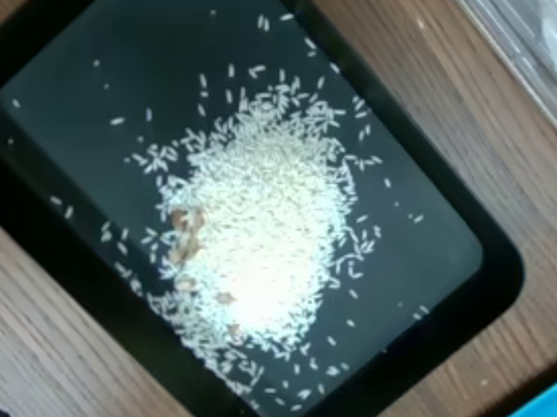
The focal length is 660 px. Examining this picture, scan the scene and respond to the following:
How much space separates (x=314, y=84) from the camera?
0.356 metres

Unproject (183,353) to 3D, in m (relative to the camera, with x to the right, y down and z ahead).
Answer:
(-0.054, 0.084, 0.387)

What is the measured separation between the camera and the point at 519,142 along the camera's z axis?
36.0 centimetres

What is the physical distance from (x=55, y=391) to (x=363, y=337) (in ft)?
0.598

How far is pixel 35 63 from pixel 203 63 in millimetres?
88

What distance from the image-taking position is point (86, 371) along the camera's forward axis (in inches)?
15.42

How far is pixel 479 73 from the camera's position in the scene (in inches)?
13.93

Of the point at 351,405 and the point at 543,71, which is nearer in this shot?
the point at 543,71

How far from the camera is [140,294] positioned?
1.252 feet

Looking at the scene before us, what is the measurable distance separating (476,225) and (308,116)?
0.114 metres

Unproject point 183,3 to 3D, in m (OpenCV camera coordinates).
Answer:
(-0.049, -0.107, 0.350)

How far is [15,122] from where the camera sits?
1.199ft

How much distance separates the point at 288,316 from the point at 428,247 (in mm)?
90

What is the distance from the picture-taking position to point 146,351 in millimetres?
387

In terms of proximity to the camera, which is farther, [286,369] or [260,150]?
[286,369]

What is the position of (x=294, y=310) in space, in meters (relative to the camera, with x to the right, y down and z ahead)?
(0.010, 0.059, 0.381)

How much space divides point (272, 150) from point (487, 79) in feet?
0.409

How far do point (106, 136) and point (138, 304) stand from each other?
0.096m

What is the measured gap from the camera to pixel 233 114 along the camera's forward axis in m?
0.360

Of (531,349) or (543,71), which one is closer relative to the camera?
(543,71)

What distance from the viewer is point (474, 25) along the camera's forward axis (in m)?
0.343
